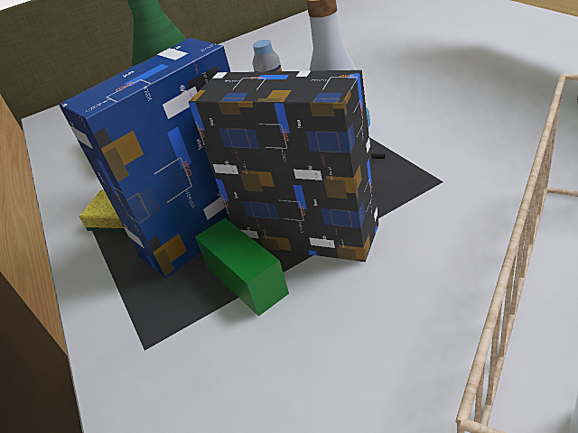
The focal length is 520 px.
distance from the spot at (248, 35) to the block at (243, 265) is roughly 772 millimeters
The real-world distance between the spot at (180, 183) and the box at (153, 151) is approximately 51 millimeters.
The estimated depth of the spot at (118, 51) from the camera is 1058 millimeters.
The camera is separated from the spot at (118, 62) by 1069 millimeters.
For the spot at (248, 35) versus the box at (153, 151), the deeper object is the spot at (248, 35).
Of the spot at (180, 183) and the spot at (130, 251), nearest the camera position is the spot at (180, 183).
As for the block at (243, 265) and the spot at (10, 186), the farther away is the spot at (10, 186).
